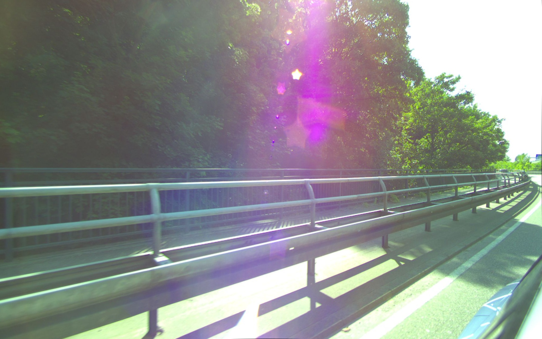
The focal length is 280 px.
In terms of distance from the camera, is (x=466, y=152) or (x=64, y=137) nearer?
(x=64, y=137)

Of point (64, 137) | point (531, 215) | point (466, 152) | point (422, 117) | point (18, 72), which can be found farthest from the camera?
point (422, 117)

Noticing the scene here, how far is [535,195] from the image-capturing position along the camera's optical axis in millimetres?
14427

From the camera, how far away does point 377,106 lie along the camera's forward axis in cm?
1898

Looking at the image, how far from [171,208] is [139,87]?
10.4 feet

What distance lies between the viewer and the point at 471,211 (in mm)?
8689

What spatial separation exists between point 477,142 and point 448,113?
3722 millimetres

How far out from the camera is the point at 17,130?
5470 millimetres

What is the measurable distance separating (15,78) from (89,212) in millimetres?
4646

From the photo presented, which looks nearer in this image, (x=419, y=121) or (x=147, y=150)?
(x=147, y=150)

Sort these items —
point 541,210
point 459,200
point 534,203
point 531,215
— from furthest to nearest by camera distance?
point 534,203, point 541,210, point 531,215, point 459,200

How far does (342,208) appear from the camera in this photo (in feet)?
26.8

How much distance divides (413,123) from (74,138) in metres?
30.1

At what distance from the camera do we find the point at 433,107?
29.2 meters

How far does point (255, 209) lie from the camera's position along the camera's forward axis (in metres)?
13.0

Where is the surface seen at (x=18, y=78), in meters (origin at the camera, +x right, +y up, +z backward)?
(-6.75, 2.28, -7.60)

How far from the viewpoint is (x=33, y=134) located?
18.9 ft

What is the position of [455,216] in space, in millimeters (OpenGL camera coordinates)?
(5151, -1323, -7672)

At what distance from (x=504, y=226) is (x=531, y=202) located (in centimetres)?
652

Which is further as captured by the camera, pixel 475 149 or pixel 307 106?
pixel 475 149

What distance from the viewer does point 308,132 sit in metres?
15.4

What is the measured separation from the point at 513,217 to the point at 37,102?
43.4 ft

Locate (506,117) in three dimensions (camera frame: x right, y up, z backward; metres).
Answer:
(25.87, 5.03, -30.39)
